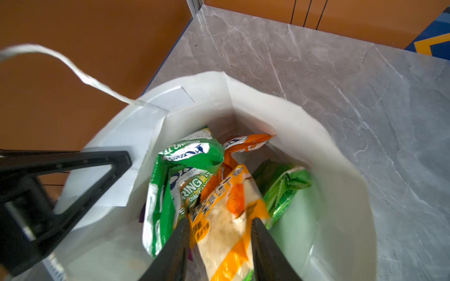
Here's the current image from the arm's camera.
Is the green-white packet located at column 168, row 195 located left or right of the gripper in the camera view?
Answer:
left
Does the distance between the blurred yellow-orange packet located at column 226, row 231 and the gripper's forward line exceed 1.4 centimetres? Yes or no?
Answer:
yes
